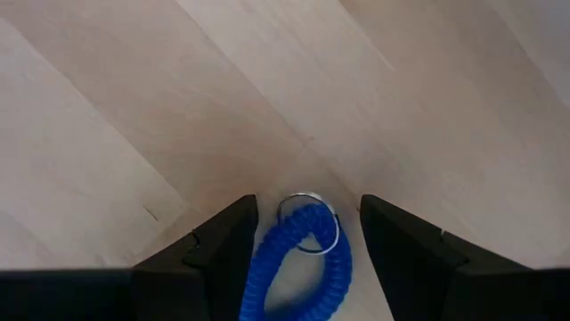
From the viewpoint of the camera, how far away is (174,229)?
104 millimetres

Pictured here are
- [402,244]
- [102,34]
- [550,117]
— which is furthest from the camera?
[550,117]

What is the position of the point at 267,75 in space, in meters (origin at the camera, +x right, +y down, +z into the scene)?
(-0.006, -0.031, 0.105)

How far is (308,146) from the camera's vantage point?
108 millimetres

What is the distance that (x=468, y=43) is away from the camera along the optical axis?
112mm

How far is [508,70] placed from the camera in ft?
0.377

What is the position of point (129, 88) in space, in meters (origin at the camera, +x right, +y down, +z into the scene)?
(-0.053, -0.025, 0.100)

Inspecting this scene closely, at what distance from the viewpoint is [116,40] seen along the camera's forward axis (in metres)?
0.098

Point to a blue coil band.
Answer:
(298, 262)

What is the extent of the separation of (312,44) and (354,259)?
83mm

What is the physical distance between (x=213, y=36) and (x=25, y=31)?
61mm

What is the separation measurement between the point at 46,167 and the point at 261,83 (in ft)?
0.260

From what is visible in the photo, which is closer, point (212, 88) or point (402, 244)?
point (402, 244)

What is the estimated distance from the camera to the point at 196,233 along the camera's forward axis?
0.074 meters

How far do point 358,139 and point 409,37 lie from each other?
4.4 cm

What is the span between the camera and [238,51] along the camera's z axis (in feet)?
0.337

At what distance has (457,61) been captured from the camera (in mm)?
112

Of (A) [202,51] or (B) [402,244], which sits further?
(A) [202,51]
